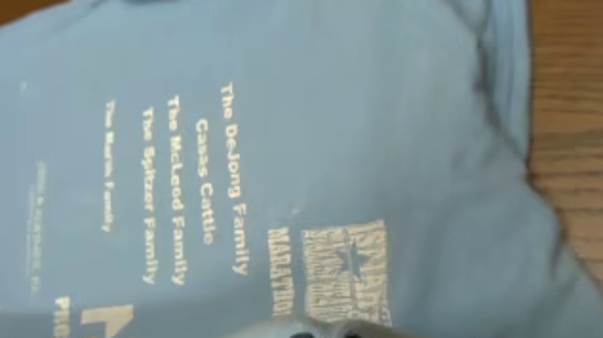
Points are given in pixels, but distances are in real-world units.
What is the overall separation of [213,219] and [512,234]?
16.2cm

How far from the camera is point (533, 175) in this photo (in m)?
0.27

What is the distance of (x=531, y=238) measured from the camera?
26.2cm

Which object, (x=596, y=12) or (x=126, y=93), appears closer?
(x=596, y=12)

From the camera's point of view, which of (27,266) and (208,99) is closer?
(208,99)

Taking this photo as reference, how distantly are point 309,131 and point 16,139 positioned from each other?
0.24 meters

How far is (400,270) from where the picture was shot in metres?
0.29

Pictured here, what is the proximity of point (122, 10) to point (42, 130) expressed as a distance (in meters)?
0.10

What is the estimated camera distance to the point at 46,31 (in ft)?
1.52

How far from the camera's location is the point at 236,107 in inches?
14.14

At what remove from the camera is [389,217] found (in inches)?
11.71

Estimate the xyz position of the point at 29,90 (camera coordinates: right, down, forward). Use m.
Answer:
(-0.198, -0.058, 0.456)

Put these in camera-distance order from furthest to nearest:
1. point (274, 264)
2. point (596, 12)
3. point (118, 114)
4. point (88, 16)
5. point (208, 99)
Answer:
point (88, 16) → point (118, 114) → point (208, 99) → point (274, 264) → point (596, 12)

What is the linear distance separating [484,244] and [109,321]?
0.725 feet

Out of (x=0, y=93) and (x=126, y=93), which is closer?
(x=126, y=93)

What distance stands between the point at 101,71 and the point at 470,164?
0.865 ft

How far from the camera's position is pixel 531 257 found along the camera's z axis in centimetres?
26.1

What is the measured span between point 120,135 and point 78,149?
0.120 ft

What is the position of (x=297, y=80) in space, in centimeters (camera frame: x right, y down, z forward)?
(-0.2, -4.9, 34.2)

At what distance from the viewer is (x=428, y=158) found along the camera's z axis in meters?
0.29

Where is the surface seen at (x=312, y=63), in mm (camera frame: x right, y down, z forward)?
(7, -58, 339)

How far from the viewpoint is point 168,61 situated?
1.296 ft

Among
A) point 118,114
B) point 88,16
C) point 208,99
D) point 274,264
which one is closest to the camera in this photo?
point 274,264
